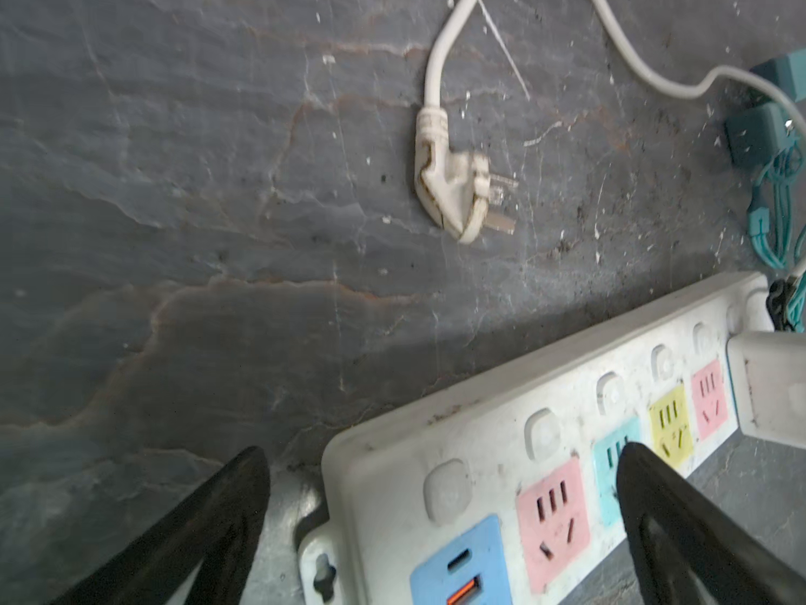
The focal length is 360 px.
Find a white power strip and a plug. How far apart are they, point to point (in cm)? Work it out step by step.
White power strip: pixel (471, 502), depth ≈ 11.8 cm
Plug: pixel (454, 179), depth ≈ 13.3 cm
Difference across the image ≈ 10.1 cm
Depth difference = 13.3 − 11.8 = 1.5 cm
Total distance = √(difference across the image² + depth difference²) = √(10.1² + 1.5²) = 10.2 cm
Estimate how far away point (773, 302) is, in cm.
27.3
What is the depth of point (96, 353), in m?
0.098
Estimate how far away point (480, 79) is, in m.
0.172
